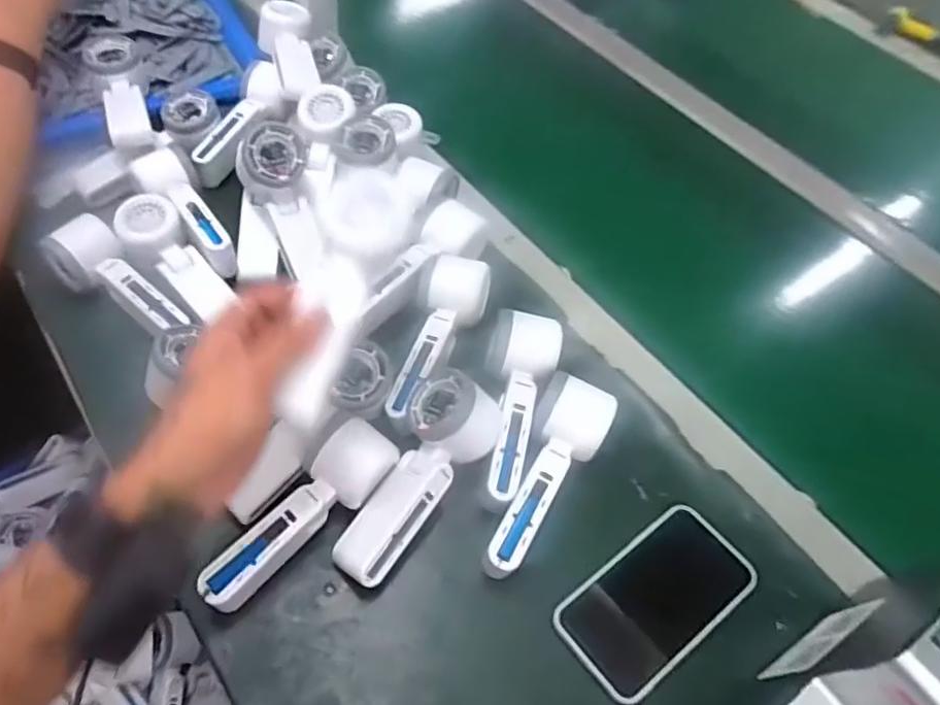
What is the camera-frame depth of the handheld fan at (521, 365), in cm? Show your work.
Opposite edges: (532, 314), (488, 509)
Physical size parallel to the image plane ≈ 15.8 cm
Apparent size = √((532 − 488)² + (509 − 314)²) = 200 px
Focal length ≈ 650 px
Depth = focal length × physical size ÷ apparent size = 650 × 15.8 ÷ 200 = 51.4 cm
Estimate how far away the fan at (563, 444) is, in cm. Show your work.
Opposite edges: (585, 381), (502, 579)
Physical size parallel to the image plane ≈ 16.2 cm
Apparent size = √((585 − 502)² + (579 − 381)²) = 215 px
Depth = focal length × physical size ÷ apparent size = 650 × 16.2 ÷ 215 = 49.0 cm
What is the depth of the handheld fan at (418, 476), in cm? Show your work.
Opposite edges: (481, 387), (336, 565)
Physical size parallel to the image plane ≈ 16.7 cm
Apparent size = √((481 − 336)² + (565 − 387)²) = 230 px
Depth = focal length × physical size ÷ apparent size = 650 × 16.7 ÷ 230 = 47.2 cm
